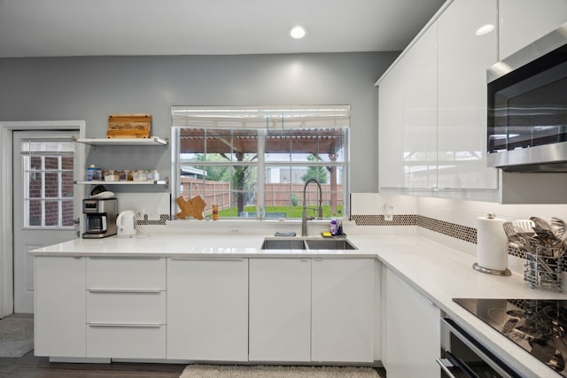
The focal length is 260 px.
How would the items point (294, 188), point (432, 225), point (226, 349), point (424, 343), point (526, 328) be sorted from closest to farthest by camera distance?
point (526, 328)
point (424, 343)
point (226, 349)
point (432, 225)
point (294, 188)

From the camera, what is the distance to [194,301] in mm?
1889

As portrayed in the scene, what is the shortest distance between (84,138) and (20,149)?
82cm

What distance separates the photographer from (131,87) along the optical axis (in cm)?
262

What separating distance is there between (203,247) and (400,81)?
1.99 meters

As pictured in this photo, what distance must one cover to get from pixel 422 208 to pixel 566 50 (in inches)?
72.4

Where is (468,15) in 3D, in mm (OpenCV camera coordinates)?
(907, -852, 1287)

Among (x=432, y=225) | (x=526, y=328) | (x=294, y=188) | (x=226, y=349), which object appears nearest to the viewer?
(x=526, y=328)

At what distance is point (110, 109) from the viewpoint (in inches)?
103

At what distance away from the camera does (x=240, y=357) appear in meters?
1.89

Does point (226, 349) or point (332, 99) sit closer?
point (226, 349)

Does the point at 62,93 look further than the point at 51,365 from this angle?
Yes

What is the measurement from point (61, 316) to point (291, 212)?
203cm

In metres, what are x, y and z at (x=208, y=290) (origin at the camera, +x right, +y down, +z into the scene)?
(-0.54, 0.73, 1.89)

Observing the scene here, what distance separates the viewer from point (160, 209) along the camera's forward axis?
2.61 m

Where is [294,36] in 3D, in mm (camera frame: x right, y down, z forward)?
(95, -1308, 2252)

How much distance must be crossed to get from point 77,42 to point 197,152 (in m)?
1.42

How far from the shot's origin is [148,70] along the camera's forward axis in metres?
2.62

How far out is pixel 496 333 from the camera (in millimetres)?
847

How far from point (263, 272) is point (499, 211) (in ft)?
5.03

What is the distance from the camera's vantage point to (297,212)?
2.77 metres

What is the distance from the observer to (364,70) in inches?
101
